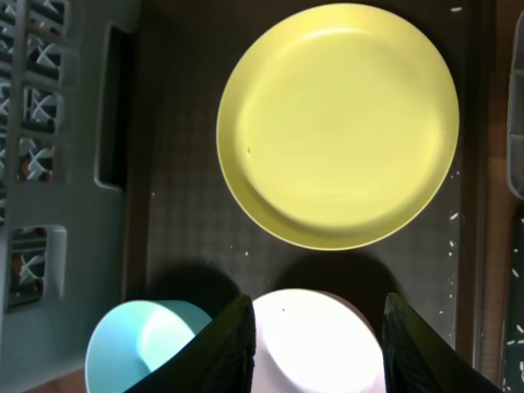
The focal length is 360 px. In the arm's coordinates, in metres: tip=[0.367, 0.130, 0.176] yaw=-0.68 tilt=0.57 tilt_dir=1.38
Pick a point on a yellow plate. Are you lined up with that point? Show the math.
Yellow plate: at (337, 135)
Spot straight below the gripper: (384, 256)
Gap right in the image ≈ -0.036 m
Gap up in the image ≈ 0.093 m
Image right, in the arm's axes = (cos(yaw), sin(yaw)) = (cos(-0.68), sin(-0.68)) = (0.778, -0.629)
Image up, in the arm's axes = (-sin(yaw), cos(yaw)) = (0.629, 0.778)
Move = gap right * image right + gap up * image up = -0.036 * (0.778, -0.629) + 0.093 * (0.629, 0.778) = (0.030, 0.095) m
Goal = tip + move = (0.367, 0.130) + (0.030, 0.095) = (0.397, 0.225) m
Distance to move = sqrt(0.030^2 + 0.095^2) = 0.100 m
Lined up (within 0.02 m)? 0.100 >= 0.02, so no
